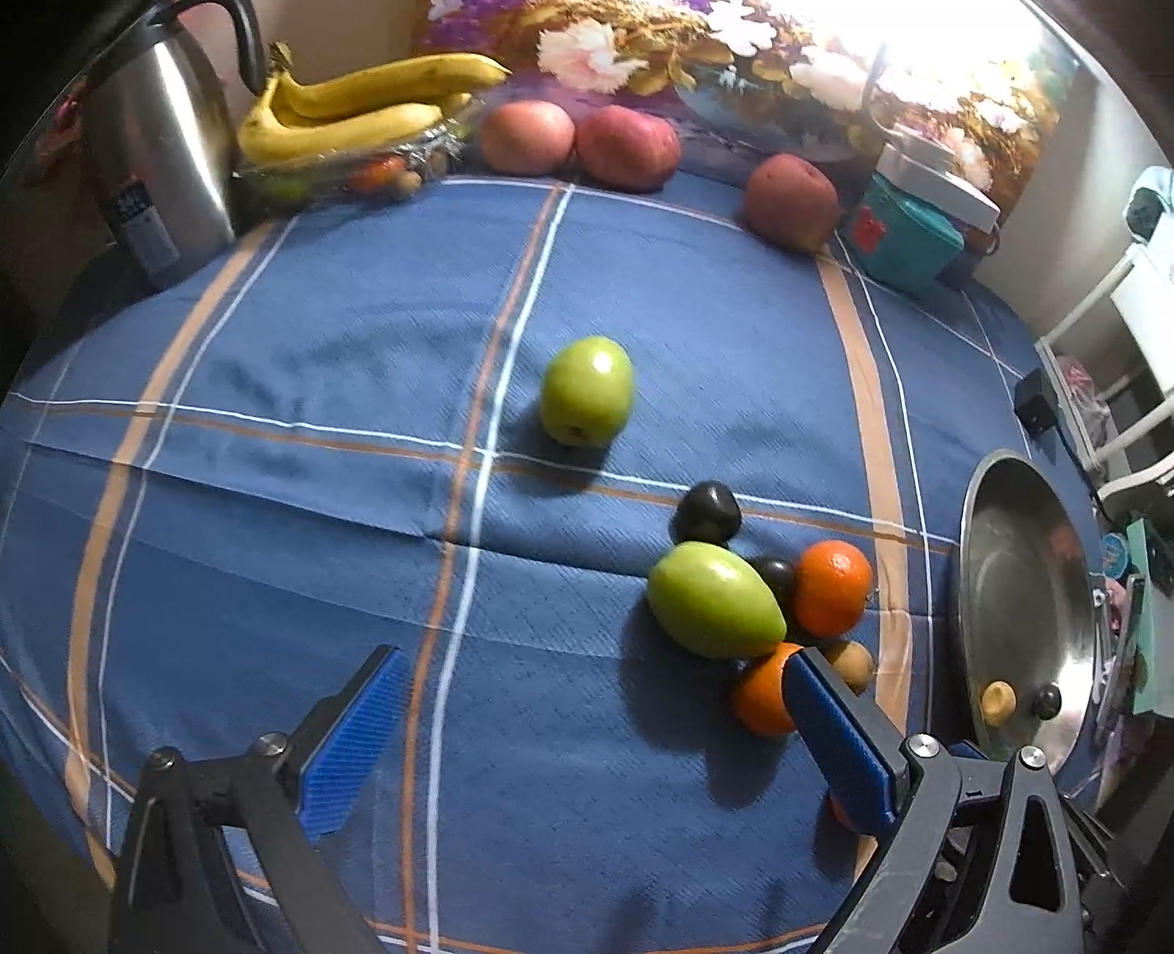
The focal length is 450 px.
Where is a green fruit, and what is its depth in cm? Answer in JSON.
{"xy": [706, 597], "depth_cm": 14.6}
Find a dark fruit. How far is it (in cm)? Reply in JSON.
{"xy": [706, 514], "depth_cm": 17.5}
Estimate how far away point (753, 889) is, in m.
0.135
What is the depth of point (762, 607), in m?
0.145
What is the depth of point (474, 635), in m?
0.161
